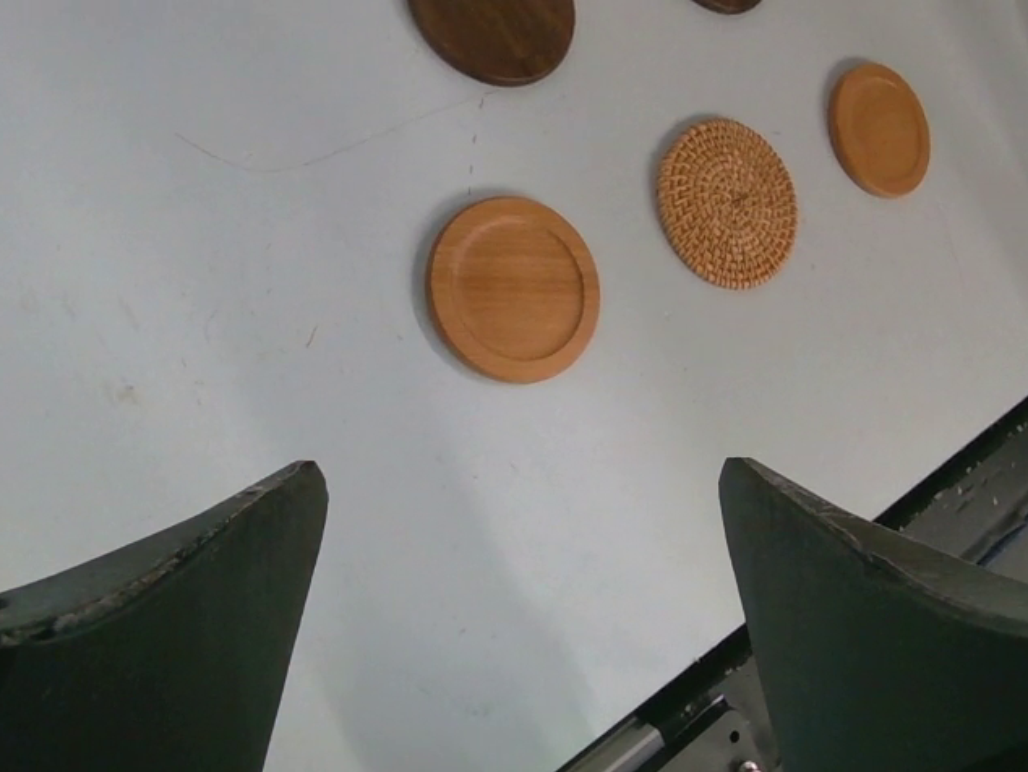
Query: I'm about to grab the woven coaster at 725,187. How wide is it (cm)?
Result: about 9.3 centimetres
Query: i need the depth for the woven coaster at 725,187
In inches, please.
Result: about 15.6 inches
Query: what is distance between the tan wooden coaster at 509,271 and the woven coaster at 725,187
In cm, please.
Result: about 14.8 centimetres
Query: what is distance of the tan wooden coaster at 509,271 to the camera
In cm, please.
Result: about 33.5 centimetres
